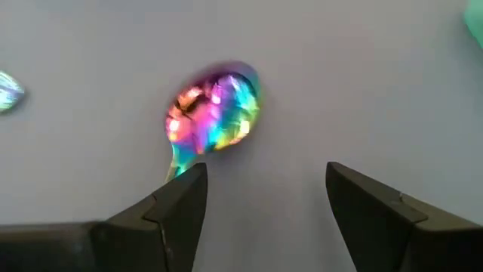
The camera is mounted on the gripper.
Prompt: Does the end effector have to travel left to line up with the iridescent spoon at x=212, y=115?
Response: Yes.

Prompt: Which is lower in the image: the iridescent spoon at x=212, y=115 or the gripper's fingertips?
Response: The gripper's fingertips.

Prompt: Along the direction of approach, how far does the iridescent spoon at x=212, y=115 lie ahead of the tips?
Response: 17 mm.

